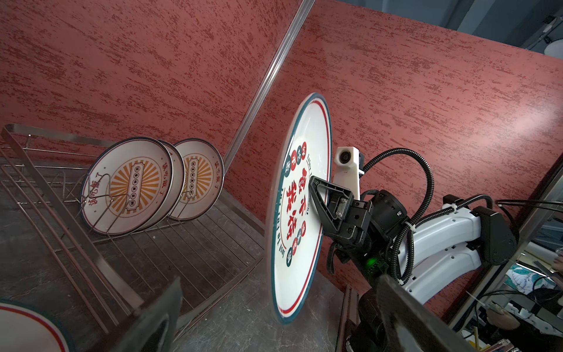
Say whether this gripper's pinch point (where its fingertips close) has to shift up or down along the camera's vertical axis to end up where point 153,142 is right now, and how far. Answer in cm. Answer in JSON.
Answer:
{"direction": "up", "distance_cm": 11.0}

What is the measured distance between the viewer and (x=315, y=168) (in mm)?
259

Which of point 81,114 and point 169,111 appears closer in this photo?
point 81,114

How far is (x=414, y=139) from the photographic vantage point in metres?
0.713

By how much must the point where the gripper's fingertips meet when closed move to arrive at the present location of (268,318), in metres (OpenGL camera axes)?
(-0.021, -0.228, -0.316)

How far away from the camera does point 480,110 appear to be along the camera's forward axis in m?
0.647

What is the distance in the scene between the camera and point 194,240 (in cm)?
48.9

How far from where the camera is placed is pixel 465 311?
597mm

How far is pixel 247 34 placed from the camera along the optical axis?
2.390 feet

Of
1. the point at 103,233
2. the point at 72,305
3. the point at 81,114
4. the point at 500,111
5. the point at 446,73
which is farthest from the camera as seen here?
the point at 446,73

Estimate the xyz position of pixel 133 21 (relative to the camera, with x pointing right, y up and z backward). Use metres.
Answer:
(-0.339, 0.335, -0.459)

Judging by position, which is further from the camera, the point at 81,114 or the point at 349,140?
the point at 349,140

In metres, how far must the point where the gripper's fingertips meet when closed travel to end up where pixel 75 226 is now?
0.259

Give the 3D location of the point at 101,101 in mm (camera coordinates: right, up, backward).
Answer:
(-441, 171, -490)

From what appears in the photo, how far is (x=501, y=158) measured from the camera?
2.027ft

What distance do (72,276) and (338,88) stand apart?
35.61 inches

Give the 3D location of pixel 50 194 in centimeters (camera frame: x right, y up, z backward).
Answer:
(-27.6, -2.2, -23.8)

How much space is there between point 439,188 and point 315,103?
2.323 ft

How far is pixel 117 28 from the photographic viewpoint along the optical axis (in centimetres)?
44.5

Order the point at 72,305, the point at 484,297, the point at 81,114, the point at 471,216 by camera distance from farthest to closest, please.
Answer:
1. the point at 484,297
2. the point at 81,114
3. the point at 471,216
4. the point at 72,305

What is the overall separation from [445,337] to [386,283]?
2.7 cm

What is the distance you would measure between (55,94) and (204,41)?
385 millimetres

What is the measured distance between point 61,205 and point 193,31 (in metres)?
0.546

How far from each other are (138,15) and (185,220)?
46.2cm

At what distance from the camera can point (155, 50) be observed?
1.721 ft

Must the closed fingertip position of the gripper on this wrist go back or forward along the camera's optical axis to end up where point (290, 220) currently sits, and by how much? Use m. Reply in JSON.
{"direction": "forward", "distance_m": 0.102}

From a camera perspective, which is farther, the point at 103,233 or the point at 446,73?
the point at 446,73
